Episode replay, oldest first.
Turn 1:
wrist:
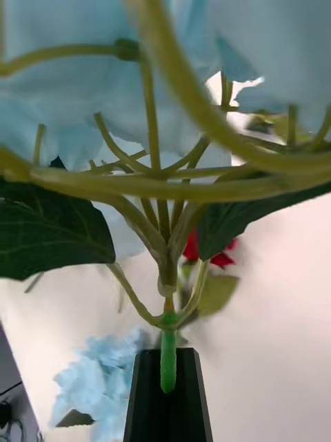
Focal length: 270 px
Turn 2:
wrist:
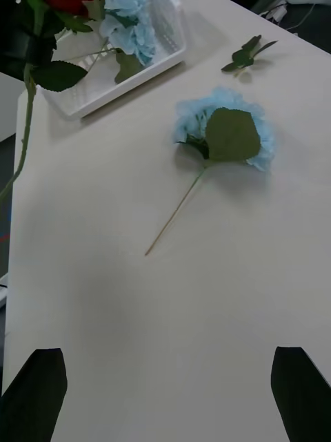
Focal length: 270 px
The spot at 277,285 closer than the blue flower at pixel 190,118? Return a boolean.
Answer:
True
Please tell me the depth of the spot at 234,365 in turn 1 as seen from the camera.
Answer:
309 mm
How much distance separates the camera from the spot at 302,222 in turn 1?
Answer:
300 mm
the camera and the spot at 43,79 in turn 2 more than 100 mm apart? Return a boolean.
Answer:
True
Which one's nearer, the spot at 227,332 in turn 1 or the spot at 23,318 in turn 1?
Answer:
The spot at 227,332 in turn 1
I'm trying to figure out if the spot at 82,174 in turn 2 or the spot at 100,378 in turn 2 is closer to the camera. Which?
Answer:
The spot at 100,378 in turn 2
